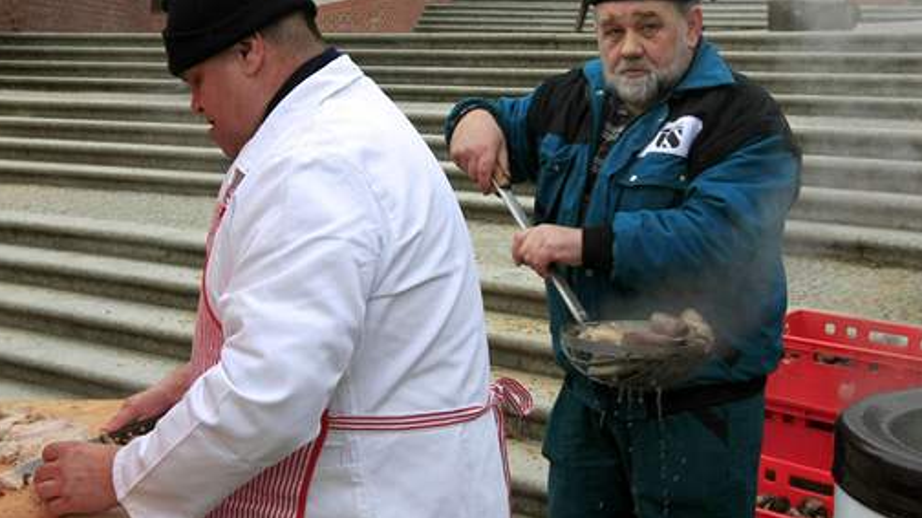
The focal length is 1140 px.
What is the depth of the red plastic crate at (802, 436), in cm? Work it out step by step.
Opposite edges: (764, 427), (833, 445)
Physical span ≈ 21.5 cm
Span in pixels = √((833 − 764)² + (445 − 427)²) = 71 px
Depth = focal length × physical span / span in pixels = 1140 × 21.5 / 71 = 345.2 cm
